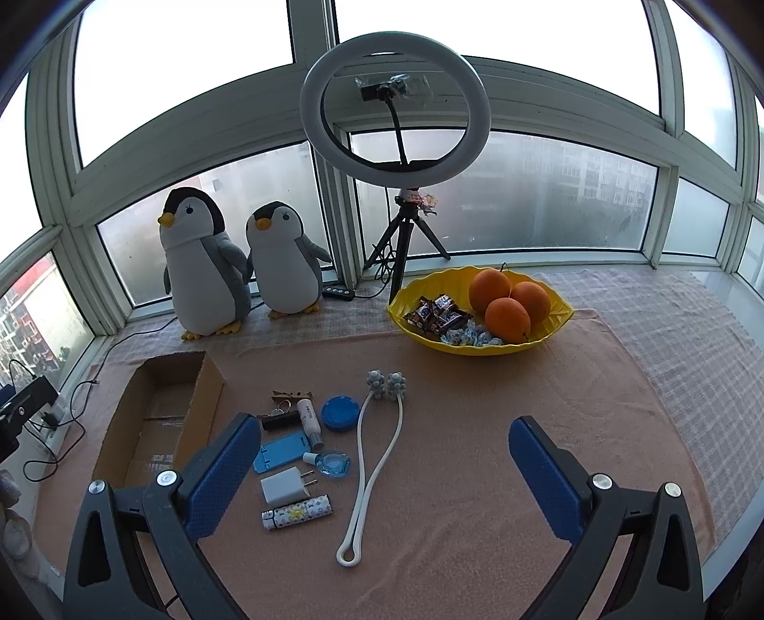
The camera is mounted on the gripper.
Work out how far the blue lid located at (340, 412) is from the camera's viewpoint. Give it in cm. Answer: 36.2 cm
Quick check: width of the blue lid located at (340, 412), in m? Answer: 0.050 m
